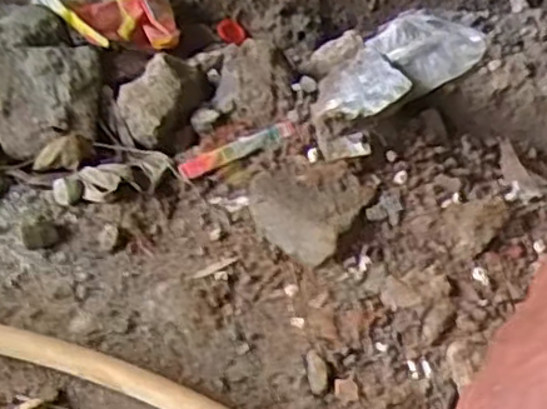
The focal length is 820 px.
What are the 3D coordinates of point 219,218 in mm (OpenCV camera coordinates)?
(-41, 11, 630)

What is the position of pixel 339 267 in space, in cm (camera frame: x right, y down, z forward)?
(4.8, 4.5, 59.1)

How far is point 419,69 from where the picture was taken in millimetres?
702

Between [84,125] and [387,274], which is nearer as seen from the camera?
[387,274]

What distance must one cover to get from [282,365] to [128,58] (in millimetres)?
349

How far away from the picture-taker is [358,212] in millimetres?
606

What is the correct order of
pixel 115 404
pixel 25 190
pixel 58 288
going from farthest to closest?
pixel 25 190 > pixel 58 288 > pixel 115 404

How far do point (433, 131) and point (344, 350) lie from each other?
0.232 metres

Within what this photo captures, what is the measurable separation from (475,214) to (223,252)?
18.9 centimetres

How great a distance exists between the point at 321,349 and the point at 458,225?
0.140m

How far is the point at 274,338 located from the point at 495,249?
0.172m

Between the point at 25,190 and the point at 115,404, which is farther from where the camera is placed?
the point at 25,190

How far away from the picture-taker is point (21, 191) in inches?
26.15

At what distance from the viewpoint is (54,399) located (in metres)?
0.543

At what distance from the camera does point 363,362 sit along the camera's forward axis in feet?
1.804

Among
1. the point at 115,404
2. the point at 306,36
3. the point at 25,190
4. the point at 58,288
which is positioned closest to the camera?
the point at 115,404

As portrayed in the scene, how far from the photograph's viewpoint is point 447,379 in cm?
53.0

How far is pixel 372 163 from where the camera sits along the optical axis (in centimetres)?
64.2

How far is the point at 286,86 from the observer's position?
0.690 meters

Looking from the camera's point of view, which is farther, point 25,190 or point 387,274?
point 25,190

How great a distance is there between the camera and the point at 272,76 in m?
0.691

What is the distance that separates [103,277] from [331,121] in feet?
0.707

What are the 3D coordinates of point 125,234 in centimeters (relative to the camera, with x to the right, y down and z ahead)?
(-11.3, 2.3, 62.6)
